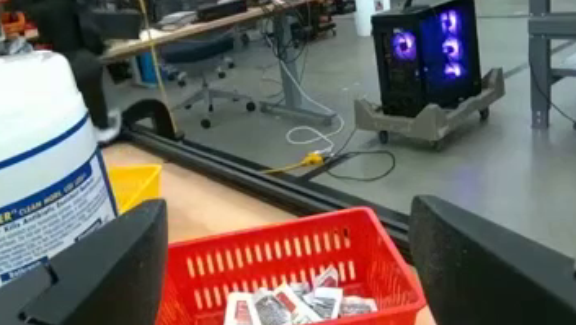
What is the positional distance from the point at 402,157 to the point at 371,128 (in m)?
0.23

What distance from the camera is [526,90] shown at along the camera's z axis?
2831mm

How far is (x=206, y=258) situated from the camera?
378mm

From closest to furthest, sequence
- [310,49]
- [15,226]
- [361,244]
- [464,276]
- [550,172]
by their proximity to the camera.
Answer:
[464,276]
[15,226]
[361,244]
[550,172]
[310,49]

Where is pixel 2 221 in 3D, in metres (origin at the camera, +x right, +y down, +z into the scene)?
(-0.098, 0.020, 0.173)

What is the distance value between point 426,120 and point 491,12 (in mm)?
2409

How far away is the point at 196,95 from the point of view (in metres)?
3.40

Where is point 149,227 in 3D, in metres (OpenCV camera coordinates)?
(-0.024, 0.011, 0.089)

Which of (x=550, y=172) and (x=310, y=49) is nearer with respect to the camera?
(x=550, y=172)

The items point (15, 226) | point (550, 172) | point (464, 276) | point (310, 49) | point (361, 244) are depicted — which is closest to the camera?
point (464, 276)

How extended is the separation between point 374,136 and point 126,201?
218.0 cm

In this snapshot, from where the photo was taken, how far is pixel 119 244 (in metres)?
0.08

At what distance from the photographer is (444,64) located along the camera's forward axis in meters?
2.41

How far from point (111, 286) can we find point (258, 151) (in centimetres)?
260.2

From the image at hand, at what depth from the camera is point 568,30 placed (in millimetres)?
2119

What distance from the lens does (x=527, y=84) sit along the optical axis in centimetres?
289.6

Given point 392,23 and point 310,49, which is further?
point 310,49

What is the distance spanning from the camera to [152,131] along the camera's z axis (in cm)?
76.4

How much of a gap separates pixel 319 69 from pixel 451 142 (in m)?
1.60

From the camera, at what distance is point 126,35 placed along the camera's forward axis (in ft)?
1.92

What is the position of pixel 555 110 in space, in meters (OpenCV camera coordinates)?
(1.214, -0.243, 2.525)

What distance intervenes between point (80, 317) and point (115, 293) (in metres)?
0.01

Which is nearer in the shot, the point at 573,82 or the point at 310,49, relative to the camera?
the point at 573,82
